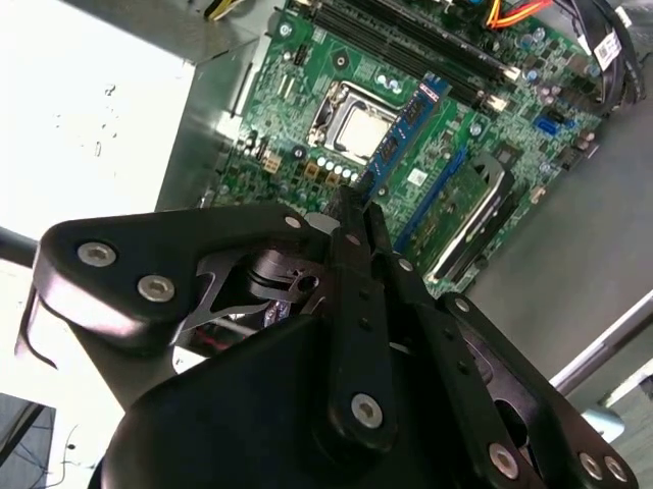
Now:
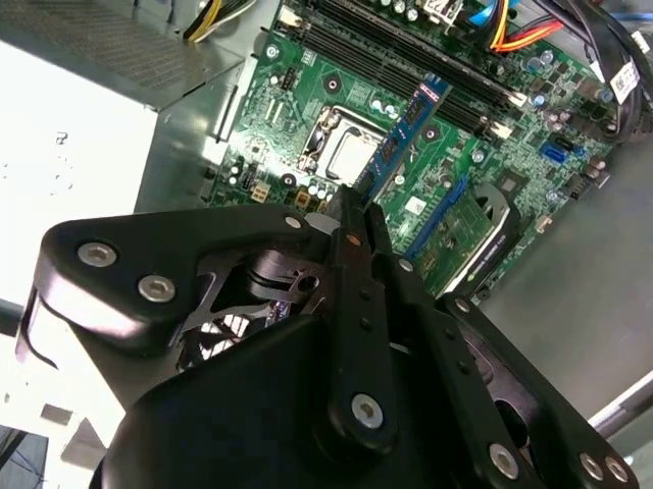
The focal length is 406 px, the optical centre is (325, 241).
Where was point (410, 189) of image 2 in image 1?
[412, 162]
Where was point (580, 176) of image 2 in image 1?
[571, 148]
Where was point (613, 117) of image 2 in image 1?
[601, 90]
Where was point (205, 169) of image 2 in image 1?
[220, 144]
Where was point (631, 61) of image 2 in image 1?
[613, 32]
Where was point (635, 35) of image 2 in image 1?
[618, 10]
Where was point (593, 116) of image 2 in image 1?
[582, 90]
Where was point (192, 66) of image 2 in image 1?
[214, 38]
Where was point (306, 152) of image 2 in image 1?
[315, 125]
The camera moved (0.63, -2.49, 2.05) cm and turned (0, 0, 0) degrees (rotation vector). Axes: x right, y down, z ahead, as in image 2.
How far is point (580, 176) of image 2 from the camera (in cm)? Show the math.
In image 1: (571, 148)
Lens distortion: small
Without the rotation = (571, 148) rotated by (0, 0, 0) degrees = (571, 148)
Parallax in y = 148 − 176 = -28 px
Pixels from centre = 148 − 241 = -93 px
Depth = (focal length × move down − pixels from centre × move ahead) / parallax = (406 × (-2.49) − (-93) × 2.05) / (-28) = (-1010.94 − (-190.65)) / (-28) = -820.29 / (-28) = 29.3 cm
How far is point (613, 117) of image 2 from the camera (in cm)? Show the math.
In image 1: (601, 90)
Lens distortion: small
Without the rotation = (601, 90) rotated by (0, 0, 0) degrees = (601, 90)
Parallax in y = 90 − 117 = -27 px
Pixels from centre = 90 − 241 = -151 px
Depth = (focal length × move down − pixels from centre × move ahead) / parallax = (406 × (-2.49) − (-151) × 2.05) / (-27) = (-1010.94 − (-309.55)) / (-27) = -701.39 / (-27) = 26.0 cm
